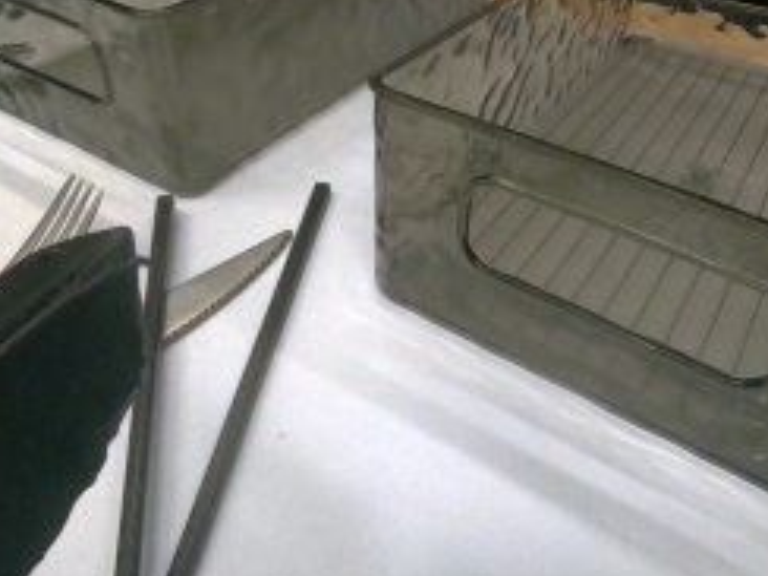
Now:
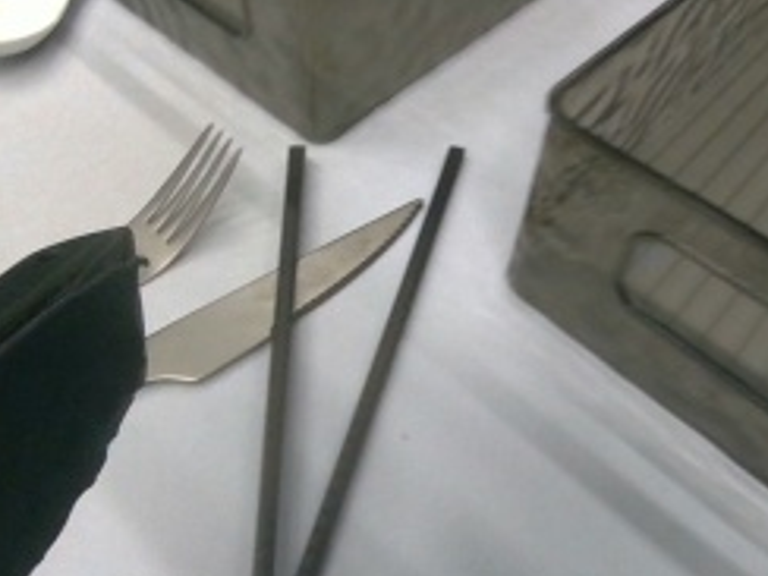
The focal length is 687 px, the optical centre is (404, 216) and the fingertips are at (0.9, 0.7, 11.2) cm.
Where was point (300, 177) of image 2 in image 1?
[168, 224]
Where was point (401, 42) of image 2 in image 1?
[261, 96]
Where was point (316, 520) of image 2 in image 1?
[187, 527]
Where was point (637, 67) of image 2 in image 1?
[463, 71]
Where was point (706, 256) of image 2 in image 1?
[534, 188]
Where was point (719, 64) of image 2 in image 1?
[556, 94]
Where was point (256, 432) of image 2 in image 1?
[120, 456]
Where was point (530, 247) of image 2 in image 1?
[390, 244]
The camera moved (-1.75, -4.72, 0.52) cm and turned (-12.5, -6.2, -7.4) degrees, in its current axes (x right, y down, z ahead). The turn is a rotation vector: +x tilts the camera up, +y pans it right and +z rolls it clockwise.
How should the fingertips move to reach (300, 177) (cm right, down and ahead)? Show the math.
In image 1: (168, 224)
Lens distortion: small
With the camera's turn undone = (168, 224) rotated by (12.5, 6.2, 7.4) degrees = (254, 49)
Shift in y = 49 - 177 = -128 px
Pixels from centre = 49 - 216 = -167 px
Depth = (focal length · move down - pixels from centre · move ahead) / shift = (687 · (-4.72) - (-167) · 0.52) / (-128) = (-3242.64 - (-86.84)) / (-128) = -3155.8 / (-128) = 24.7 cm
Right of the camera = (x - centre x) · depth / focal length = (300 - 404) · 24.7 / 687 = -3.7 cm
Down from the camera = (y - centre y) · depth / focal length = (177 - 216) · 24.7 / 687 = -1.4 cm
Offset = (right, down, depth) - fingertips = (-3.7, -1.4, 24.7) - (0.9, 0.7, 11.2) = (-4.6, -2.1, 13.5) cm
If I closed now, would that point be between the fingertips? no
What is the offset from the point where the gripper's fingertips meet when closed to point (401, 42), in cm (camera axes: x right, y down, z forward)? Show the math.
In image 1: (261, 96)
Lens distortion: small
With the camera's turn undone = (261, 96) rotated by (12.5, 6.2, 7.4) degrees = (358, -78)
Shift in y = -78 - 42 = -120 px
Pixels from centre = -78 - 216 = -294 px
Depth = (focal length · move down - pixels from centre · move ahead) / shift = (687 · (-4.72) - (-294) · 0.52) / (-120) = (-3242.64 - (-152.88)) / (-120) = -3089.76 / (-120) = 25.7 cm
Right of the camera = (x - centre x) · depth / focal length = (401 - 404) · 25.7 / 687 = -0.1 cm
Down from the camera = (y - centre y) · depth / focal length = (42 - 216) · 25.7 / 687 = -6.5 cm
Offset = (right, down, depth) - fingertips = (-0.1, -6.5, 25.7) - (0.9, 0.7, 11.2) = (-1.0, -7.2, 14.5) cm
If I closed now, would that point be between the fingertips? no
